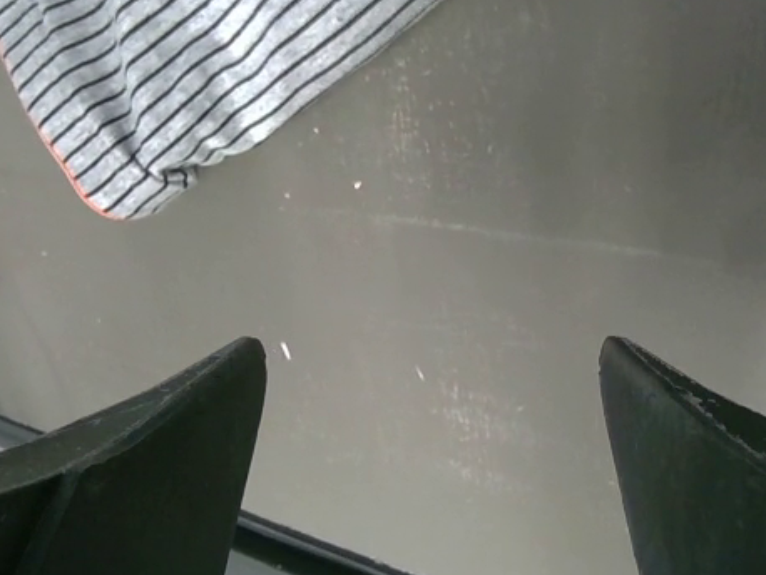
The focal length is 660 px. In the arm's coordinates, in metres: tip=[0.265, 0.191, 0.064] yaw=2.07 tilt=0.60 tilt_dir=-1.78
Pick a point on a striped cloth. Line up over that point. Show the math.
Striped cloth: at (168, 4)
Where the gripper would land: (516, 254)
Gap right in the picture ≈ -0.102 m
Gap up in the picture ≈ 0.064 m
Picture right, in the arm's axes = (cos(yaw), sin(yaw)) = (cos(2.07), sin(2.07)) = (-0.479, 0.878)
Picture up, in the arm's axes = (-sin(yaw), cos(yaw)) = (-0.878, -0.479)
Move = gap right · picture right + gap up · picture up = -0.102 · (-0.479, 0.878) + 0.064 · (-0.878, -0.479) = (-0.007, -0.120) m
New position = tip + move = (0.265, 0.191) + (-0.007, -0.120) = (0.258, 0.071) m
Distance to move = √((-0.007)² + (-0.120)²) = 0.120 m
Lined up already (within 0.02 m)? 0.120 ≥ 0.02, so no
